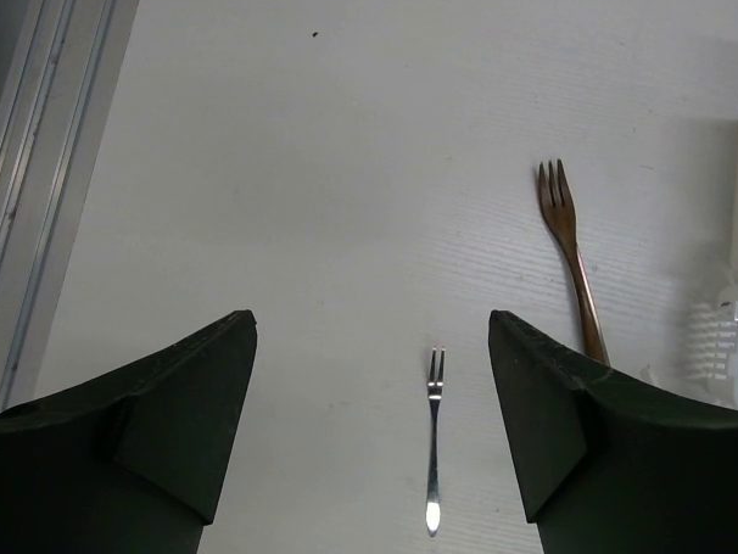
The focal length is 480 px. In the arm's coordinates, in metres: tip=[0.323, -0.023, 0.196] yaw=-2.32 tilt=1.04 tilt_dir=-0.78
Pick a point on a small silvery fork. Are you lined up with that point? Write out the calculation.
Small silvery fork: at (436, 374)
Going straight down, the gripper lands at: (363, 332)
Error right in the image: about 0.051 m
Error up in the image: about -0.029 m
Image right, in the arm's axes = (cos(yaw), sin(yaw)) = (cos(-2.32), sin(-2.32)) = (-0.681, -0.732)
Image up, in the arm's axes = (-sin(yaw), cos(yaw)) = (0.732, -0.681)
Move = error right * image right + error up * image up = 0.051 * (-0.681, -0.732) + (-0.029) * (0.732, -0.681) = (-0.056, -0.018) m
Goal = tip + move = (0.323, -0.023) + (-0.056, -0.018) = (0.267, -0.041) m
Length of the move = sqrt((-0.056)^2 + (-0.018)^2) = 0.059 m
Lined up (within 0.02 m)? 0.059 >= 0.02, so no
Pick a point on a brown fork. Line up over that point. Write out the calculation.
Brown fork: at (555, 200)
Going straight down, the gripper lands at: (363, 332)
Error right in the image: about 0.139 m
Error up in the image: about 0.095 m
Image right, in the arm's axes = (cos(yaw), sin(yaw)) = (cos(-2.32), sin(-2.32)) = (-0.681, -0.732)
Image up, in the arm's axes = (-sin(yaw), cos(yaw)) = (0.732, -0.681)
Move = error right * image right + error up * image up = 0.139 * (-0.681, -0.732) + 0.095 * (0.732, -0.681) = (-0.025, -0.166) m
Goal = tip + move = (0.323, -0.023) + (-0.025, -0.166) = (0.298, -0.189) m
Length of the move = sqrt((-0.025)^2 + (-0.166)^2) = 0.168 m
Lined up before the move (within 0.02 m)? 0.168 >= 0.02, so no
